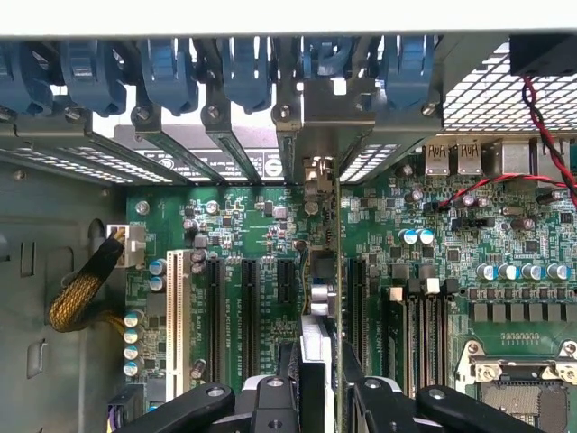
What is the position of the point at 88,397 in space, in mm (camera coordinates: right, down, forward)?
(-104, 93, 184)

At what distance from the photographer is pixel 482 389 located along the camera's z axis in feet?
0.663

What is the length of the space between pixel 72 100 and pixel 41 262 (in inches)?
3.65

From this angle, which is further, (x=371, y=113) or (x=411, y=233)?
(x=411, y=233)

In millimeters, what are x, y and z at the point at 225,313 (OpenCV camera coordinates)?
(-36, 54, 208)

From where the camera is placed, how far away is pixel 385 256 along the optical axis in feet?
0.684

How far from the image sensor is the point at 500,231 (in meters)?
0.207

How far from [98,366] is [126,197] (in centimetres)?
9.6

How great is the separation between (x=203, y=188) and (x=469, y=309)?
17.2 cm

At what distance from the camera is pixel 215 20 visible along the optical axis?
0.060 metres

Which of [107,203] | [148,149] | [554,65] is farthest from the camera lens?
[107,203]

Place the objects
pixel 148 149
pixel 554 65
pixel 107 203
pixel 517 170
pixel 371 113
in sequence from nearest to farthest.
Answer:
pixel 554 65 → pixel 371 113 → pixel 148 149 → pixel 517 170 → pixel 107 203

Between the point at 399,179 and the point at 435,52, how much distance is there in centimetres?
11.9

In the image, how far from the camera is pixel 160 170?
6.60 inches

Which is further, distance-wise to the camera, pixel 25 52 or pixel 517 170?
pixel 517 170

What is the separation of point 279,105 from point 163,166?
8.0 centimetres

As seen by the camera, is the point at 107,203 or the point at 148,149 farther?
the point at 107,203

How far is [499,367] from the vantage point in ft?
0.657

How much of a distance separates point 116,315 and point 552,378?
25.3 centimetres

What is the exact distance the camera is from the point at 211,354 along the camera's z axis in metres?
0.206

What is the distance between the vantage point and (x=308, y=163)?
14.7 centimetres

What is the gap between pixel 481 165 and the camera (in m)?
0.200

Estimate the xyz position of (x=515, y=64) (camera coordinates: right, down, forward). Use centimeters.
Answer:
(5.3, -3.7, 8.2)
